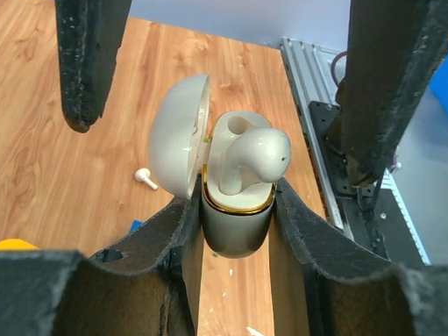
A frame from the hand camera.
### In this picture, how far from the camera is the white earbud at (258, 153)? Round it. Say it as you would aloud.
four inches

